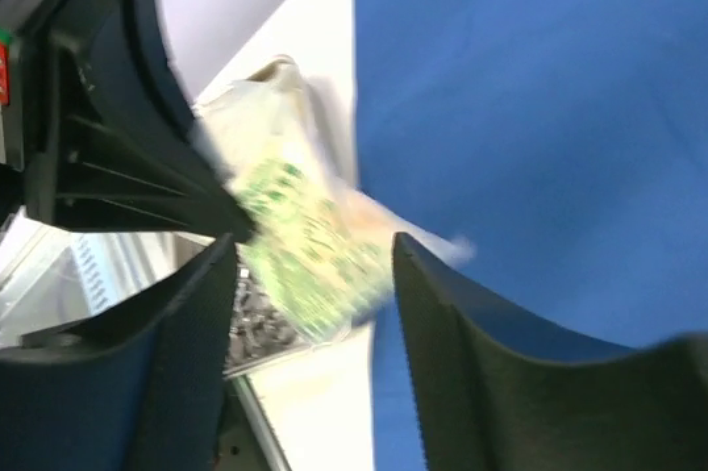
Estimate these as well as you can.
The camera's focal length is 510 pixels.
> How much do the fingers need to go left or right to get in line with the blue cloth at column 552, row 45?
15.8 cm right.
> Quick check: fingertips to the blue cloth, along the approach axis, how far?
21.1 cm.
